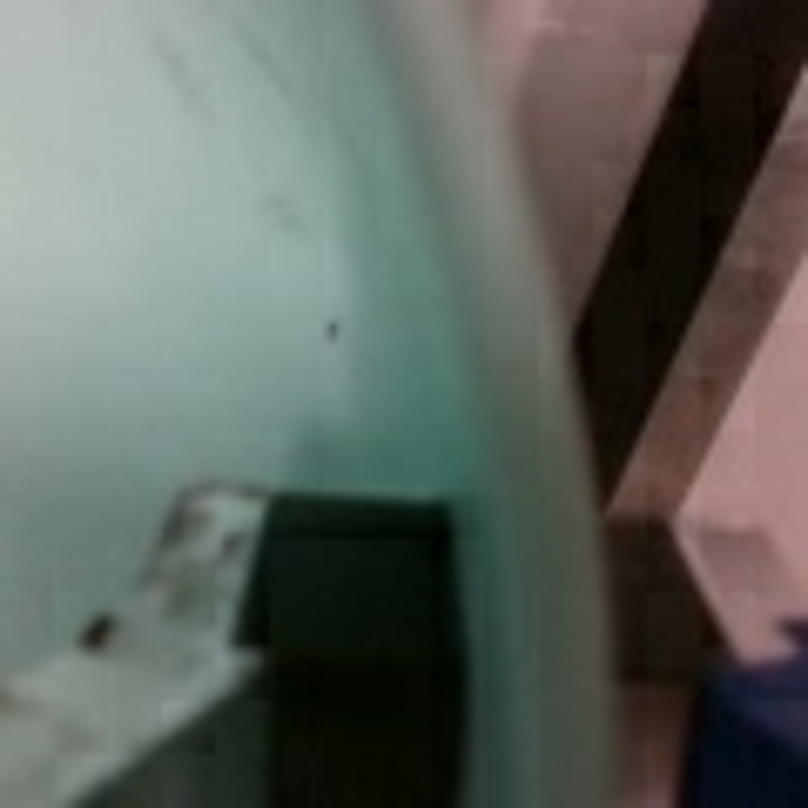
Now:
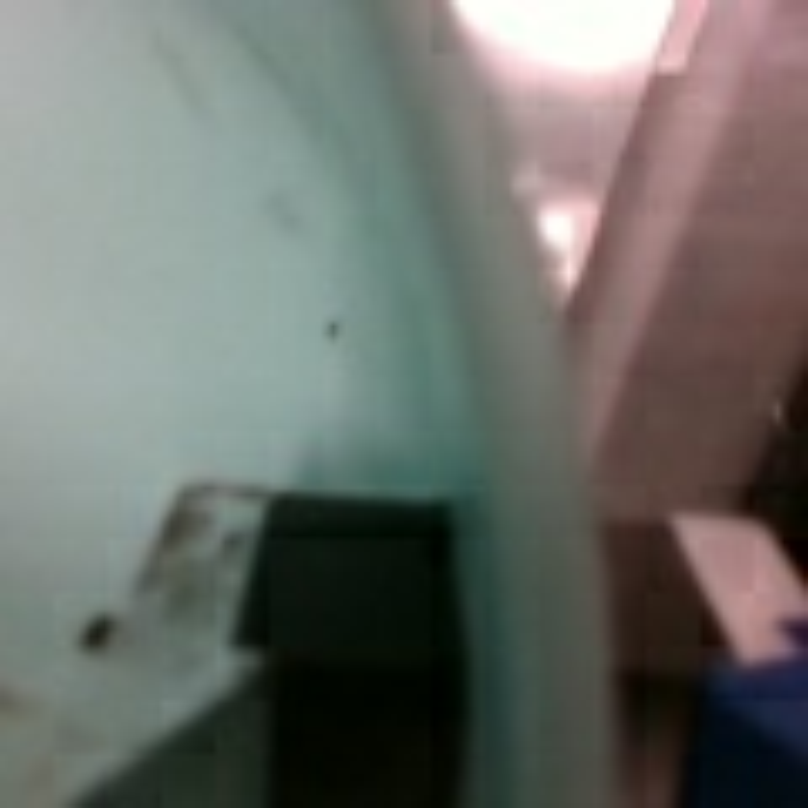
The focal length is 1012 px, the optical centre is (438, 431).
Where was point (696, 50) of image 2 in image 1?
out of view
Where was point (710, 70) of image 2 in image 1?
out of view
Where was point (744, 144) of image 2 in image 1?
out of view
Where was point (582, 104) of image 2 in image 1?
out of view
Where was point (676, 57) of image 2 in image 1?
out of view
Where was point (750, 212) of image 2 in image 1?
out of view
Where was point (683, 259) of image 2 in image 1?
out of view
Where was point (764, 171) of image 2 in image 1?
out of view
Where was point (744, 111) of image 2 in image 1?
out of view
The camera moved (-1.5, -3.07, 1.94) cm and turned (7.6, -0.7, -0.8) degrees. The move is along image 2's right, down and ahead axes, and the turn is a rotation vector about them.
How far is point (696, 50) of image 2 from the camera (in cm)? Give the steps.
Same point in image 1: out of view, so can't triangulate
Estimated depth ≈ 15.0 cm
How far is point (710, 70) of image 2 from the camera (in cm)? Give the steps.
Same point in image 1: out of view, so can't triangulate
Estimated depth ≈ 14.9 cm
